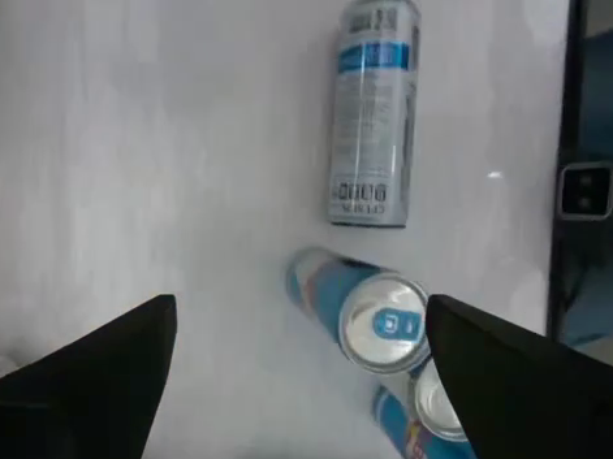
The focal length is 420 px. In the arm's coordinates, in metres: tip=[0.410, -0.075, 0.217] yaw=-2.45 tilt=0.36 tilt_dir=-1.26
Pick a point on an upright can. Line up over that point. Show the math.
Upright can: pixel (388, 324)
Going straight down, the gripper lands at: (234, 257)
Offset right in the image ≈ 0.066 m
Offset up in the image ≈ -0.026 m
Image right, in the arm's axes = (cos(yaw), sin(yaw)) = (cos(-2.45), sin(-2.45)) = (-0.770, -0.638)
Image up, in the arm's axes = (-sin(yaw), cos(yaw)) = (0.638, -0.770)
Move = offset right × image right + offset up × image up = 0.066 × (-0.770, -0.638) + (-0.026) × (0.638, -0.770) = (-0.067, -0.022) m
Target = tip + move = (0.410, -0.075) + (-0.067, -0.022) = (0.343, -0.097) m
Distance to move = √((-0.067)² + (-0.022)²) = 0.071 m
Lined up before the move (within 0.02 m)? 0.071 ≥ 0.02, so no
